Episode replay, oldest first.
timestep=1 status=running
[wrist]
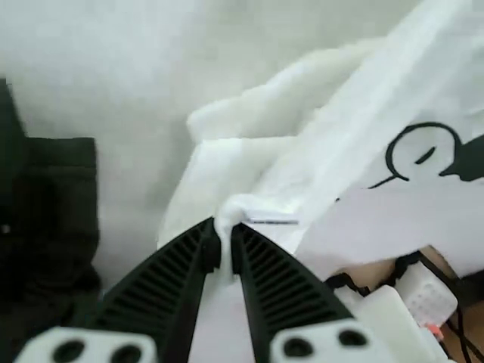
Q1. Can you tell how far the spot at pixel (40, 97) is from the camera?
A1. about 13.7 cm

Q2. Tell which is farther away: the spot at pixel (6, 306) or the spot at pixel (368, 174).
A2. the spot at pixel (368, 174)

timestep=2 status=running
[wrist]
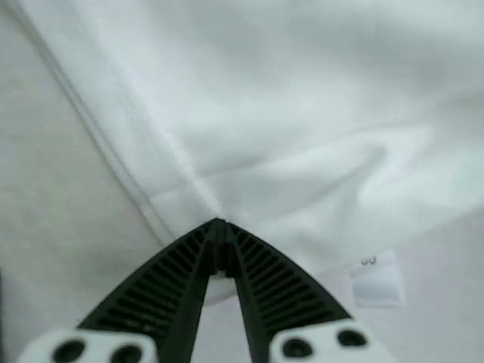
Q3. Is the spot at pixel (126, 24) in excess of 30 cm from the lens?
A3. nope

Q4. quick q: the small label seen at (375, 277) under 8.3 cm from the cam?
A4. nope

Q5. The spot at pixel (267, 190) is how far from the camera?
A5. about 12.5 cm

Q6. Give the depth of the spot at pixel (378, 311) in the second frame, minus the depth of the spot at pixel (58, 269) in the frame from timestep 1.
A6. -3.8 cm

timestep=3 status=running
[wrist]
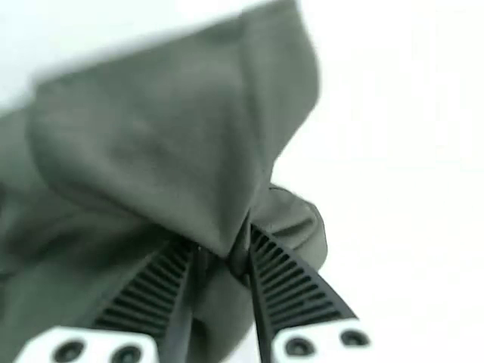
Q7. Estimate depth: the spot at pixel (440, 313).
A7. about 22.0 cm

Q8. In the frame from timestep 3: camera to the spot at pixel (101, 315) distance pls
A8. about 8.3 cm

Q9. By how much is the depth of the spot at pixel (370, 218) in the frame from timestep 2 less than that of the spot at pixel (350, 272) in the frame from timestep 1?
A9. 12.0 cm

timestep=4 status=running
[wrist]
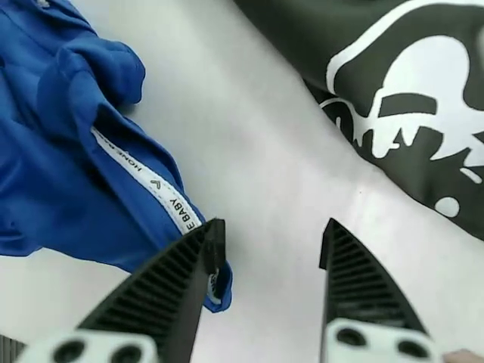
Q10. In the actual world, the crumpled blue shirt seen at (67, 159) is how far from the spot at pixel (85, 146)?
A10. about 4.2 cm

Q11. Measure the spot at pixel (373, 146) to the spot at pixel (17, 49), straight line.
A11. about 18.6 cm

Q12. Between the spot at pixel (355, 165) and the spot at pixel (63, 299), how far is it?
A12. about 20.0 cm

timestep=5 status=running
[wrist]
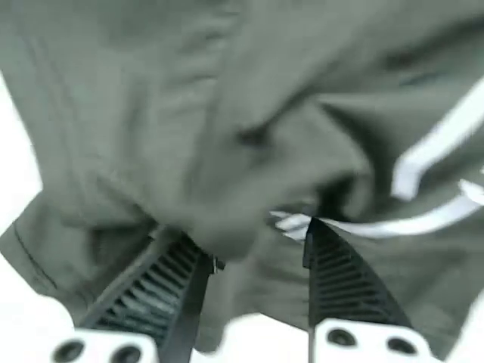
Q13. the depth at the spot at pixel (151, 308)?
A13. about 8.6 cm

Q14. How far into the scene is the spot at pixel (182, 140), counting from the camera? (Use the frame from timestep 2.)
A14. about 11.8 cm

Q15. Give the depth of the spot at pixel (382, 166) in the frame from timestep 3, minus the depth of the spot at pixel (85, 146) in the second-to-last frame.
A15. 4.9 cm

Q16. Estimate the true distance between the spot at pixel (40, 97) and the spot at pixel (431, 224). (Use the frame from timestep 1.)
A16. about 22.9 cm

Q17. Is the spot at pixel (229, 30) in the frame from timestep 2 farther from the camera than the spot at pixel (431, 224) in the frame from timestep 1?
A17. nope

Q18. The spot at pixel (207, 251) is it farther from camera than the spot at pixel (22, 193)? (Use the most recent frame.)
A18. nope

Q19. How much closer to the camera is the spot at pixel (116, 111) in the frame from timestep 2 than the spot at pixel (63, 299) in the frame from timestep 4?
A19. 11.0 cm

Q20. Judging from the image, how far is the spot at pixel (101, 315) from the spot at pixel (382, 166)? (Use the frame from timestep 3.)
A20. about 15.3 cm

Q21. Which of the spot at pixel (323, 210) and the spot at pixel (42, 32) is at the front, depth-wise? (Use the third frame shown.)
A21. the spot at pixel (42, 32)

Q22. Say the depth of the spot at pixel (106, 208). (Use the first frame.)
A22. about 17.4 cm

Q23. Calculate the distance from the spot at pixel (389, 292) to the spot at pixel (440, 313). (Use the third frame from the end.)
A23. about 3.9 cm

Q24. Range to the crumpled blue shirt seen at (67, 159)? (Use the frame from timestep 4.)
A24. about 16.7 cm

